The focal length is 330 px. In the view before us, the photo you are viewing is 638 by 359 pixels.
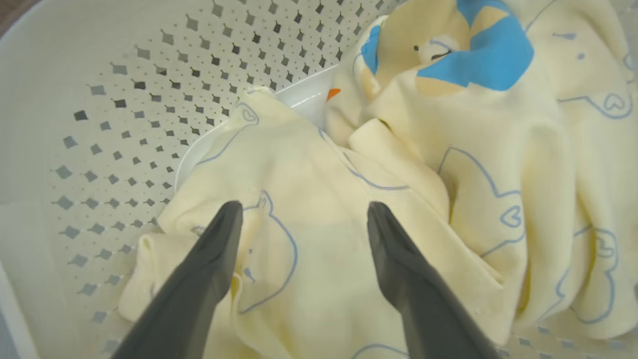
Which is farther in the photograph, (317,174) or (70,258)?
(317,174)

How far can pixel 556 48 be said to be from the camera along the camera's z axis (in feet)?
0.484

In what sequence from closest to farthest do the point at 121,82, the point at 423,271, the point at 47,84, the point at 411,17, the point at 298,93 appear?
the point at 423,271 → the point at 47,84 → the point at 121,82 → the point at 411,17 → the point at 298,93

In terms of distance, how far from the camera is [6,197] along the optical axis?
0.335 ft

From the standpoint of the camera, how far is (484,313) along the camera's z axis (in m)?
0.150

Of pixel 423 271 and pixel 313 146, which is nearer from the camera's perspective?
pixel 423 271

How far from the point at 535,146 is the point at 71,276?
0.619 feet

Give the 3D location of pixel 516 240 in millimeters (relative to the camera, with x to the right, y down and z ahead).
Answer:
(82, 25, 140)

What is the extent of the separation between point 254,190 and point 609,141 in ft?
0.530

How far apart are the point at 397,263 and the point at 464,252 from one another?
0.078m

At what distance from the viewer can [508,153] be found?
134mm

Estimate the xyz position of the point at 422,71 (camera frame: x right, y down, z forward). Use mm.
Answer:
(49, -51, 153)

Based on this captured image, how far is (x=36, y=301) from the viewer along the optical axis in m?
0.104

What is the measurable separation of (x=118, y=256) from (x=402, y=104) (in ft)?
0.481

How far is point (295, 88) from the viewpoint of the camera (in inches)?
7.93

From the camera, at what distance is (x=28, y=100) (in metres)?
0.107

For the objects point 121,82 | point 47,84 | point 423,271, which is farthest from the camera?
point 121,82

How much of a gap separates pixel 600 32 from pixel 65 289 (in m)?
0.246

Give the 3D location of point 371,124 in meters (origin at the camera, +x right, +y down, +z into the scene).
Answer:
(0.026, -0.027, 0.164)

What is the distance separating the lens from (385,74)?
0.173 m

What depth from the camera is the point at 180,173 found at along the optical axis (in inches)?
7.11

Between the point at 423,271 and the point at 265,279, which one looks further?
the point at 265,279

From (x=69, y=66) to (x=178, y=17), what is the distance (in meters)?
0.046
